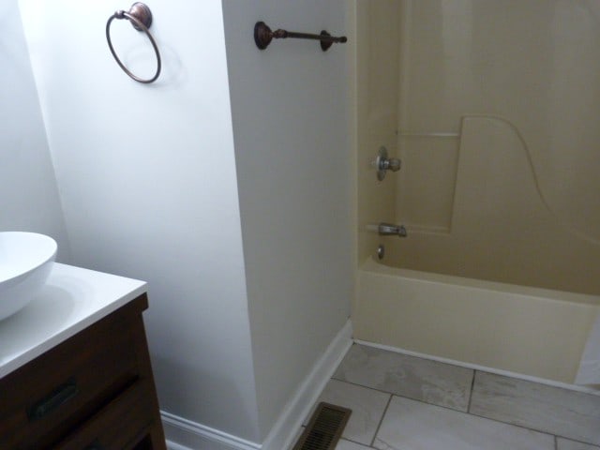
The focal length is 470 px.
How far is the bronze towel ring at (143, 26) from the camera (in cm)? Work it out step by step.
Edge pixels: (132, 4), (148, 84)
True size ≈ 18.3 cm
Apparent size = √((148 - 132)² + (84 - 4)²) = 82 px
Distance = focal length × true size / apparent size = 470 × 18.3 / 82 = 104.9 cm
